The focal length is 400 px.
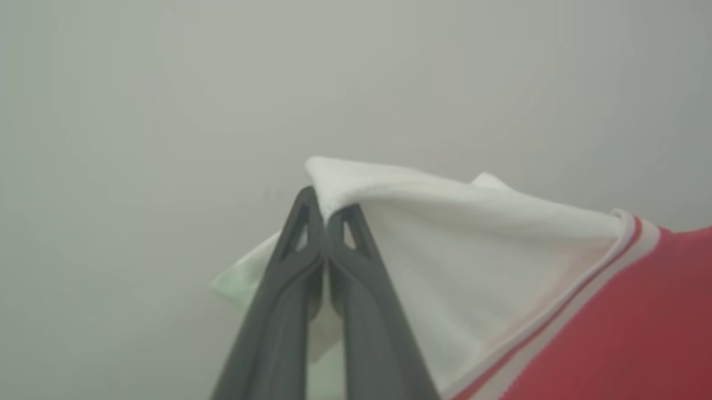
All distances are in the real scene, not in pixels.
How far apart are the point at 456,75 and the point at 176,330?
41.8cm

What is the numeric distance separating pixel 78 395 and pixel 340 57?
47.9 centimetres

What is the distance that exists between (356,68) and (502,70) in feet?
0.57

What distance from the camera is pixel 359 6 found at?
38.6 cm

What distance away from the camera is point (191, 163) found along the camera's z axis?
39.5 centimetres

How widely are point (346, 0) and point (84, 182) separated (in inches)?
12.27

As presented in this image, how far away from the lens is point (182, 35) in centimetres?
35.7

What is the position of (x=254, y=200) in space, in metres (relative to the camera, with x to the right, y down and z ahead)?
(-0.106, 0.000, 0.420)

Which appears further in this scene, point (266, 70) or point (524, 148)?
point (524, 148)

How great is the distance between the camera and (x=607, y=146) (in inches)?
20.40

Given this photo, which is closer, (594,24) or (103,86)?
(103,86)

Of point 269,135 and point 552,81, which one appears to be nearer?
point 269,135

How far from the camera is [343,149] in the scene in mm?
424

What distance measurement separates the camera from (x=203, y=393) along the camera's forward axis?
0.49 metres

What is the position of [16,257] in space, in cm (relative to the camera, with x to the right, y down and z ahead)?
(-34.3, 5.9, 39.1)

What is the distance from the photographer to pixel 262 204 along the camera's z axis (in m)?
0.42

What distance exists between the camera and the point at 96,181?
383 mm

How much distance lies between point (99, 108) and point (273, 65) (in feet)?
0.55

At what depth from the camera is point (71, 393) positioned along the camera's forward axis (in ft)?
1.49

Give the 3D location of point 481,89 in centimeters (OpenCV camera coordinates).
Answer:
(14.0, -12.6, 45.2)

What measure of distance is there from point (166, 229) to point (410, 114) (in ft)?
0.93
